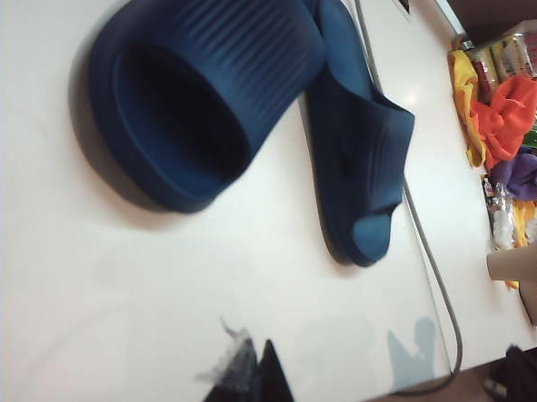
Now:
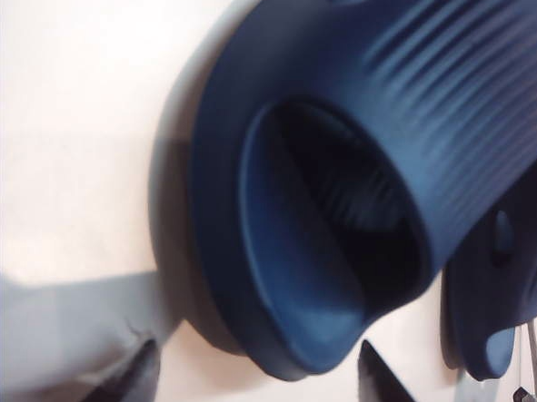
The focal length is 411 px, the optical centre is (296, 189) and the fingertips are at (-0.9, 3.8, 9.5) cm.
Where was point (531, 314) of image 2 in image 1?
[376, 201]
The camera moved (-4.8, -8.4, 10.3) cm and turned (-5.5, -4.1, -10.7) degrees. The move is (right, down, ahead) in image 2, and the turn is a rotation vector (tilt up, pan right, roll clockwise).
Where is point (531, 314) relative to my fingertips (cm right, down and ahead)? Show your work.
Same point in image 1: (376, 201)
Lens distortion: small
With the camera's turn undone = (376, 201) rotated by (5.5, 4.1, 10.7) degrees = (407, 179)
Parallax in y = 179 − 314 = -135 px
Pixels from centre = 179 − 189 = -10 px
Depth = (focal length × move down − pixels from centre × move ahead) / parallax = (411 × (-8.4) − (-10) × 10.3) / (-135) = (-3452.4 − (-103)) / (-135) = -3349.4 / (-135) = 24.8 cm
Right of the camera ≈ 14.0 cm
Down from the camera ≈ 7.5 cm
From the fingertips = (right, down, depth) − fingertips = (14.0, 7.5, 24.8) − (-0.9, 3.8, 9.5) = (14.9, 3.7, 15.3) cm
Between the fingers? no
